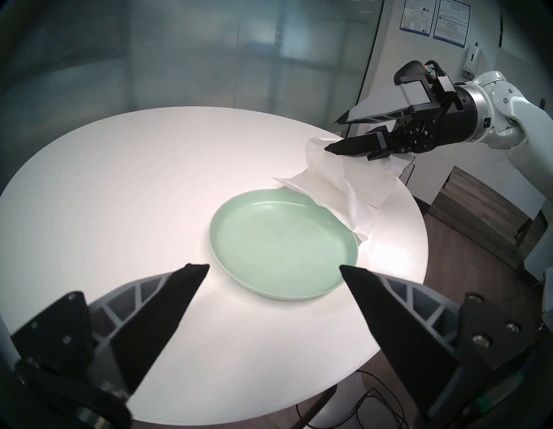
Is the spot at pixel <337, 166> at less than 0.5m from the camera? Return a boolean.
true
Find how much deeper the mint-green plate at pixel <280, 242> is than the spot at pixel <210, 331> in this image. Tell me briefly.
Roughly 0.092m farther from the camera.
how far away is the spot at pixel <205, 47> from the camera in this shot
Answer in a sentence.
Its depth is about 0.771m.
How far does the camera sit from the spot at pixel <353, 33>? Tell me briefly.
1.343m, roughly.
Which object has the greater depth, the spot at pixel <401, 139> or the spot at pixel <432, 129>? Answer in a sentence.
My answer is the spot at pixel <401, 139>.
How far does the spot at pixel <382, 103> lie from the point of view of this shot? Answer in a sentence.
I'd estimate 0.173m.
How far are the mint-green plate at pixel <280, 242> and the spot at pixel <210, 331> from each other? Tell me briefly.
Just about 0.132m.
